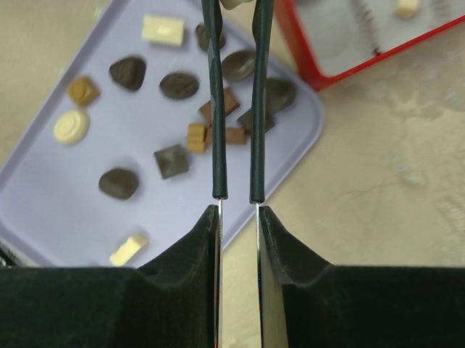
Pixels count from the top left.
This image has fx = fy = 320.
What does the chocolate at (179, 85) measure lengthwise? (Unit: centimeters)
4

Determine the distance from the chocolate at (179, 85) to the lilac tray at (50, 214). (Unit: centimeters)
19

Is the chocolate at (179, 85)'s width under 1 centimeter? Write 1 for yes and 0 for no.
0

